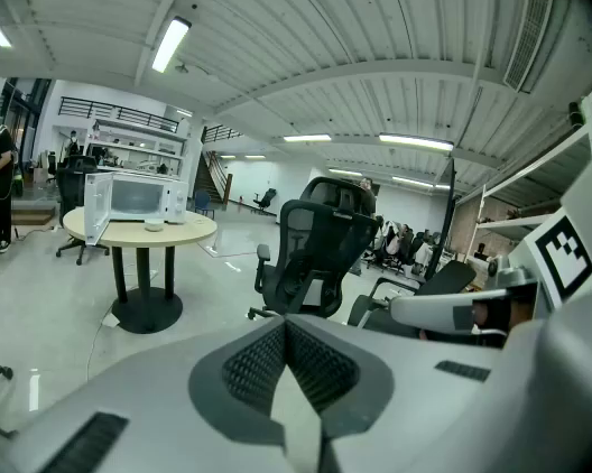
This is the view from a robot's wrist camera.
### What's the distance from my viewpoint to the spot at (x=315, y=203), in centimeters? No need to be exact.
74 centimeters

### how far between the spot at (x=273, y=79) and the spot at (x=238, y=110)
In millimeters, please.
1591 millimeters

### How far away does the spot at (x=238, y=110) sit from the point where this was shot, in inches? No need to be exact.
130 inches

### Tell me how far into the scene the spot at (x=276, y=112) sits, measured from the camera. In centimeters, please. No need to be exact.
317 centimeters

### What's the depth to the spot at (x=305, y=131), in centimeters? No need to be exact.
403 centimeters

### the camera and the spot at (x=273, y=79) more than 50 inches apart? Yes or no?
yes

